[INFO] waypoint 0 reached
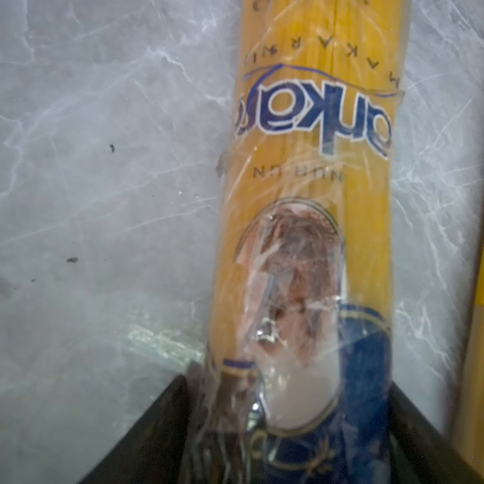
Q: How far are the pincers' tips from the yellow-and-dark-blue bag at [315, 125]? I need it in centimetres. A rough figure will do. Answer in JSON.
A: {"result_cm": 8}
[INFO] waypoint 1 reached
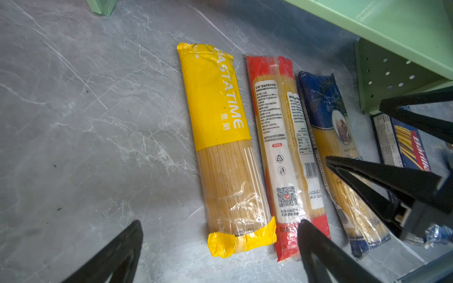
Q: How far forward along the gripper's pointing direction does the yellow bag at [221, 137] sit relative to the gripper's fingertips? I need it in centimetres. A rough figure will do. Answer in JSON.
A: {"result_cm": 12}
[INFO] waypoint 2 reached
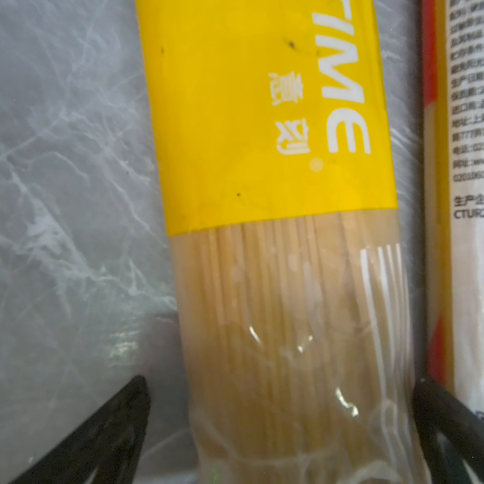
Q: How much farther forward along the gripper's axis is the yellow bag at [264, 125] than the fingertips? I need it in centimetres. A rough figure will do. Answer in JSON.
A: {"result_cm": 2}
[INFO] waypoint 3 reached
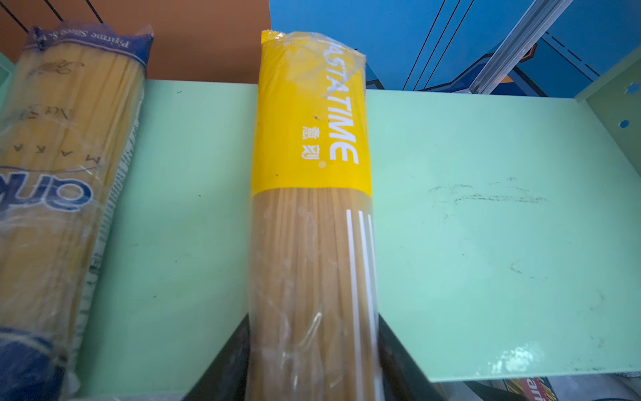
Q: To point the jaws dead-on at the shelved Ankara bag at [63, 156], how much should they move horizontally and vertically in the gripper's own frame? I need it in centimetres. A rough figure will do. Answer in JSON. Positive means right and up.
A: {"right_cm": -13, "up_cm": 5}
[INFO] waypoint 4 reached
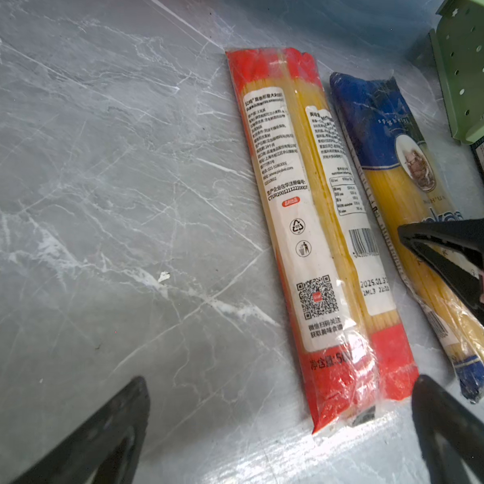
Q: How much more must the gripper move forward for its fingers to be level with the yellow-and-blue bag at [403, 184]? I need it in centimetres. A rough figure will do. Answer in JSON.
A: {"result_cm": 16}
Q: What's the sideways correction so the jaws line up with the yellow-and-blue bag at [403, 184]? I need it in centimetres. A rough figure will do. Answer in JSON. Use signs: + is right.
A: {"right_cm": 11}
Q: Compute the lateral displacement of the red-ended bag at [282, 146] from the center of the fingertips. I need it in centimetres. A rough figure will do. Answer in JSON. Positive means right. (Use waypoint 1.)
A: {"right_cm": 9}
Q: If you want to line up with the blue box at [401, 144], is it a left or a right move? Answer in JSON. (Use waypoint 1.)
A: {"result": "right"}
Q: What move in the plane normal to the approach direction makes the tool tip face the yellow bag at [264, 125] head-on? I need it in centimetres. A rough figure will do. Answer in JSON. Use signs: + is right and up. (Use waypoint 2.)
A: {"right_cm": 0, "up_cm": 8}
